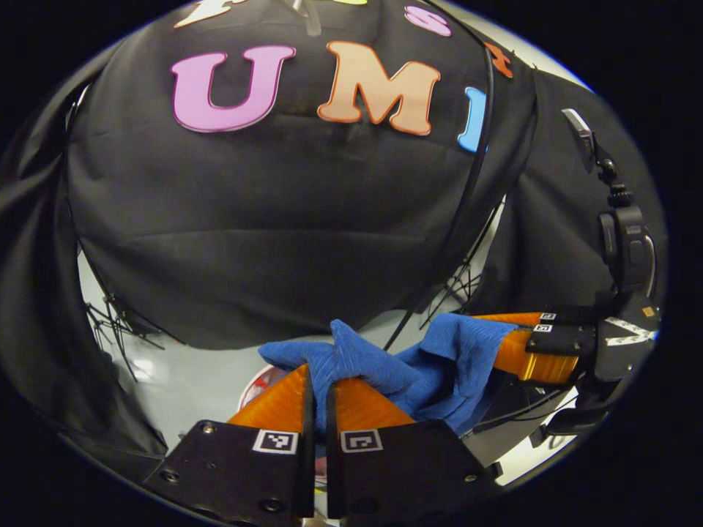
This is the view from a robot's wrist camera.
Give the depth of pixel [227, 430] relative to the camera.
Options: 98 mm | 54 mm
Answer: 54 mm
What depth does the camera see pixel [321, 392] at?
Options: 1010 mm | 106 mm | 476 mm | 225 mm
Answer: 106 mm
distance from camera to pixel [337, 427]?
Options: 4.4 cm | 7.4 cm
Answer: 7.4 cm
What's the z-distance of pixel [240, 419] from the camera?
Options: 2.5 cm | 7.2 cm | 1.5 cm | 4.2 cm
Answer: 7.2 cm
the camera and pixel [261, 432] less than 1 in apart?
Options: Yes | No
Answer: No
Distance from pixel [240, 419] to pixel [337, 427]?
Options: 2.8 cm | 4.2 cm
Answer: 4.2 cm
